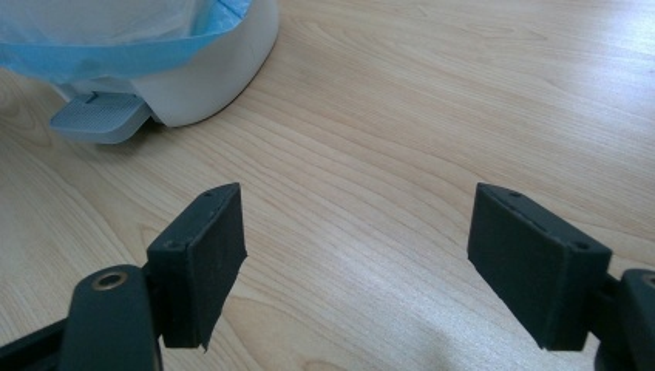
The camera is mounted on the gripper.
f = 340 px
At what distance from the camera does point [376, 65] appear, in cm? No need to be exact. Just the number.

26

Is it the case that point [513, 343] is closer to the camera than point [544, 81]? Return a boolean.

True

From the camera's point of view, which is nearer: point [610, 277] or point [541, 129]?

point [610, 277]

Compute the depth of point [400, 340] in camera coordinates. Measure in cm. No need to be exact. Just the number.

14

